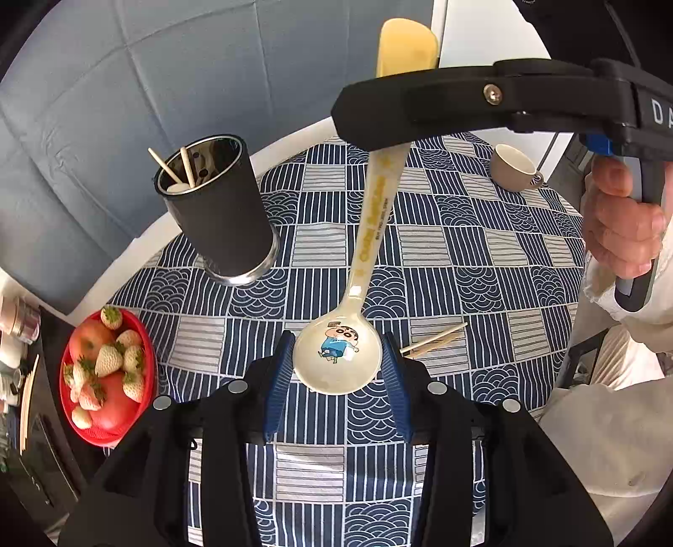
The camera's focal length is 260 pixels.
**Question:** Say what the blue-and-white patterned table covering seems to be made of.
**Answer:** It seems to be made of fabric.

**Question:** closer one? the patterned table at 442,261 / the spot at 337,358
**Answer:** spot at 337,358

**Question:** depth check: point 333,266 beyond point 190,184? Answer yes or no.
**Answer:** Yes

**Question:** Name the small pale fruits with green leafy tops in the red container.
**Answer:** Pale strawberries

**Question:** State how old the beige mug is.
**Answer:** Can't tell from the photo

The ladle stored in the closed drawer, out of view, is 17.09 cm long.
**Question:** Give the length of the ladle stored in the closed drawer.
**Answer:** The ladle in the closed drawer is 17.09 cm long.

